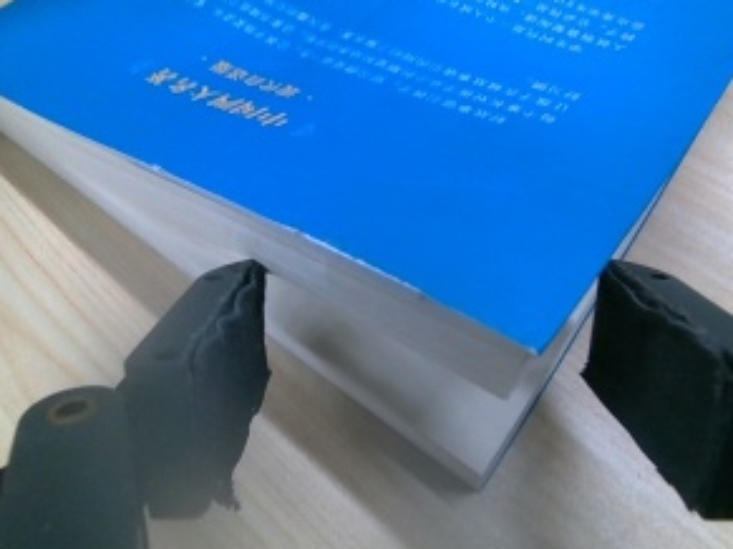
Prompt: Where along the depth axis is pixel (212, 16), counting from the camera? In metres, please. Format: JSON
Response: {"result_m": 0.130}

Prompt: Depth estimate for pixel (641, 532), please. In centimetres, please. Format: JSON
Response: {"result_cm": 11.0}

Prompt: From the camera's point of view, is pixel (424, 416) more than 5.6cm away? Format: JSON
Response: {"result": true}

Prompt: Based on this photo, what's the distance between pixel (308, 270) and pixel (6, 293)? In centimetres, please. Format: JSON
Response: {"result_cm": 9.8}

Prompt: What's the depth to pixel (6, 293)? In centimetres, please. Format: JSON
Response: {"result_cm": 14.1}

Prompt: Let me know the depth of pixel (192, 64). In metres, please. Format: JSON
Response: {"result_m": 0.113}

